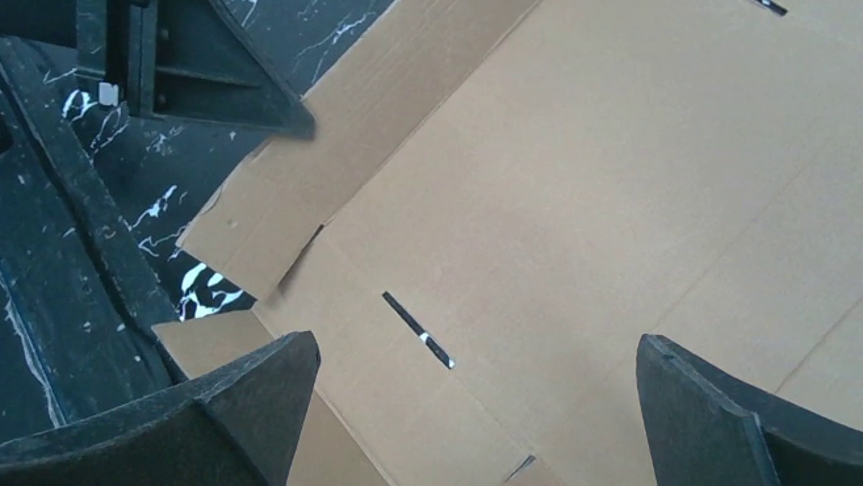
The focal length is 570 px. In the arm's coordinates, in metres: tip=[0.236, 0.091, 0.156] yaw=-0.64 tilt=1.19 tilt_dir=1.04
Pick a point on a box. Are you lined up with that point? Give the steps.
Box: pixel (715, 154)
Spot straight below the gripper: (558, 396)
Error right in the image ≈ 0.087 m
Error up in the image ≈ 0.118 m
Image right, in the arm's axes = (cos(yaw), sin(yaw)) = (cos(-0.64), sin(-0.64)) = (0.802, -0.597)
Image up, in the arm's axes = (-sin(yaw), cos(yaw)) = (0.597, 0.802)
Move = error right * image right + error up * image up = 0.087 * (0.802, -0.597) + 0.118 * (0.597, 0.802) = (0.140, 0.043) m
Target = tip + move = (0.236, 0.091) + (0.140, 0.043) = (0.376, 0.134) m
Length of the move = sqrt(0.140^2 + 0.043^2) = 0.146 m
Lined up (within 0.02 m)? 0.146 >= 0.02, so no
